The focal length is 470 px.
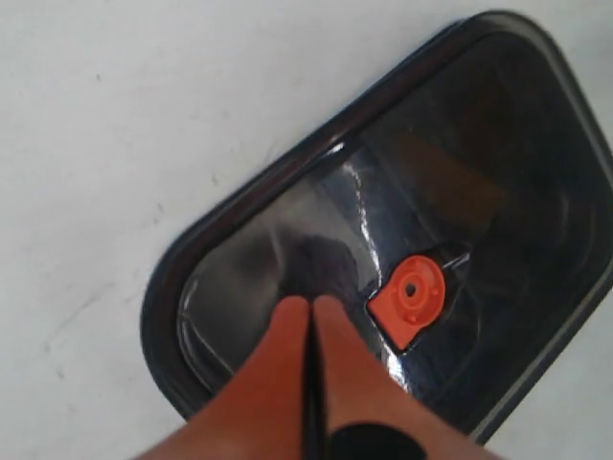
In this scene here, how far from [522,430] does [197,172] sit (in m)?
0.285

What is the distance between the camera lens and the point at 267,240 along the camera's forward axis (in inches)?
9.37

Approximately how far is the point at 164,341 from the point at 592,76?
0.347 m

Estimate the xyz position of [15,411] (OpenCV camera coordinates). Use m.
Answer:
(-0.120, 0.084, 0.197)

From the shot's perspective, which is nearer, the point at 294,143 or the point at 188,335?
the point at 188,335

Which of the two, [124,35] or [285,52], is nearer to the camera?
[124,35]

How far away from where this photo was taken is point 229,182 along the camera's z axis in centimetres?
23.3

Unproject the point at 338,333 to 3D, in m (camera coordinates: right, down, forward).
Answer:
(0.007, 0.025, 0.095)

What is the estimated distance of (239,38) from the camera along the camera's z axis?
23.4cm

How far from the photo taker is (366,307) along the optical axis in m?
0.262

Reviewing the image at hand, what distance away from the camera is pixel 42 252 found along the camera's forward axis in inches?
7.84

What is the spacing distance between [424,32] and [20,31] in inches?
8.32

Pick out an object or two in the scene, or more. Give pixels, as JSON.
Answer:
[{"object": "valve", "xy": [415, 296]}]

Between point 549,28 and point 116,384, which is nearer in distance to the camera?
point 116,384

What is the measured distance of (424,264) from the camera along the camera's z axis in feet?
0.907

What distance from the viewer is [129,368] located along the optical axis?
215mm

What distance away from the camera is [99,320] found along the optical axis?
209 mm
